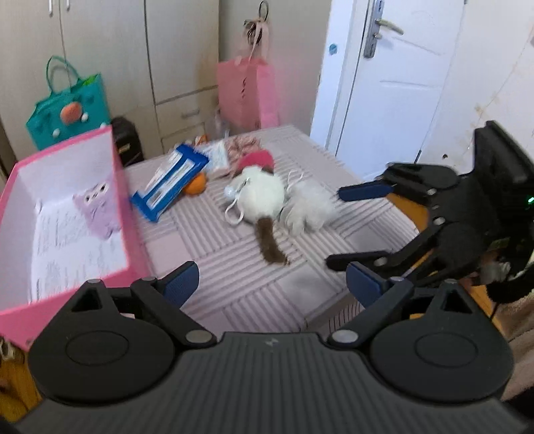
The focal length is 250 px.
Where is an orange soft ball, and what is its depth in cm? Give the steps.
Pixel: (197, 186)
Edges: (188, 195), (206, 177)
Size in the image = sqrt((206 - 188)^2 + (195 - 177)^2) = 25 px
True size: about 4.0 cm
Distance from the camera = focal length * true size / size in the image = 250 * 4.0 / 25 = 40.0 cm
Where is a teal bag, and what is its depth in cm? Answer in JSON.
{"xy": [80, 94], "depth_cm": 58.4}
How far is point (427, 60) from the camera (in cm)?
82.2
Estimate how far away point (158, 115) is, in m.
1.04
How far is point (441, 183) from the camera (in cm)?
19.9
